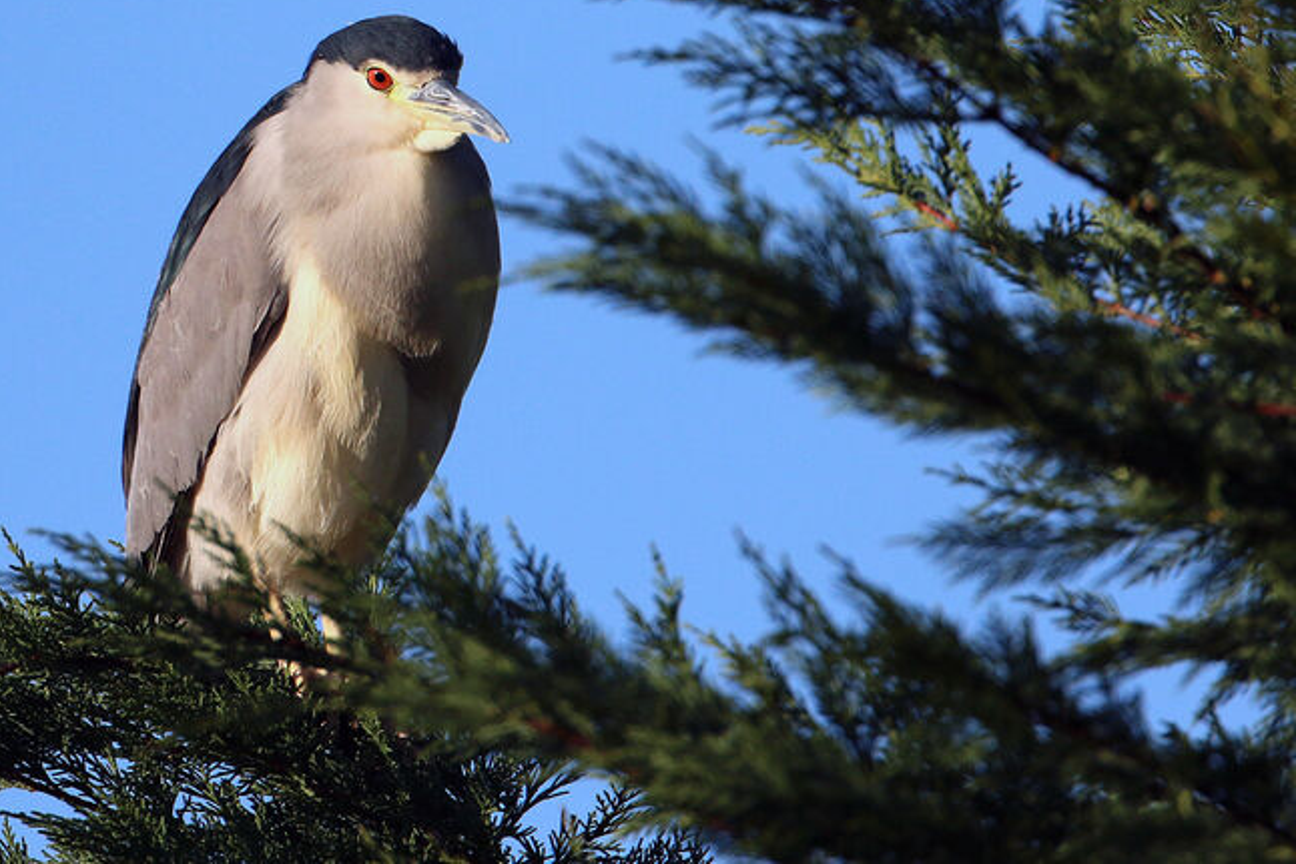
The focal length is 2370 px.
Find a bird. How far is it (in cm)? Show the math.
Position in the image: (315, 317)
Edges: (203, 598), (428, 25)
Size in pixels = √((428 − 203)² + (598 − 25)²) = 616 px
Real size ≈ 37.0 cm
Depth = focal length × real size ÷ size in pixels = 2370 × 37.0 ÷ 616 = 142.4 cm
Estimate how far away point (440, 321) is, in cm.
141.4
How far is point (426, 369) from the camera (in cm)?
143.8
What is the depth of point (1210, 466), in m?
0.786
